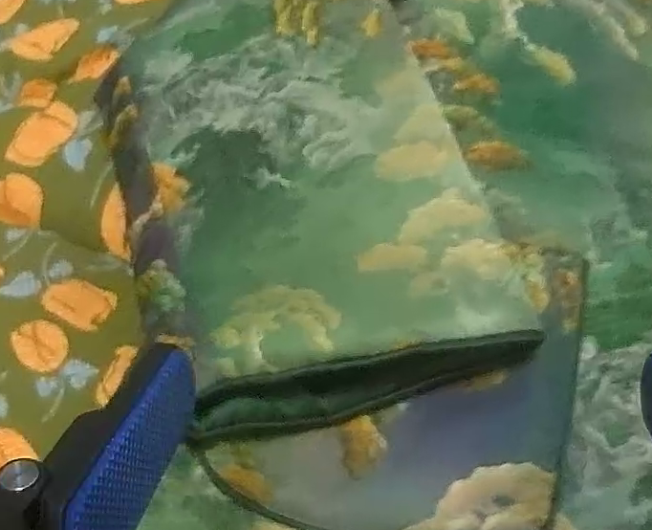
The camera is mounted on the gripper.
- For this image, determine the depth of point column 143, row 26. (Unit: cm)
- 39.4 centimetres
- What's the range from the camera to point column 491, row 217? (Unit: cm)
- 24.2 centimetres
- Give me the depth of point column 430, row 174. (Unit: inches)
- 9.9 inches
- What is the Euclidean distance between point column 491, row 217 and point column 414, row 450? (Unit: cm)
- 10.1 centimetres
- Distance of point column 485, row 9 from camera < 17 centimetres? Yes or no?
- no
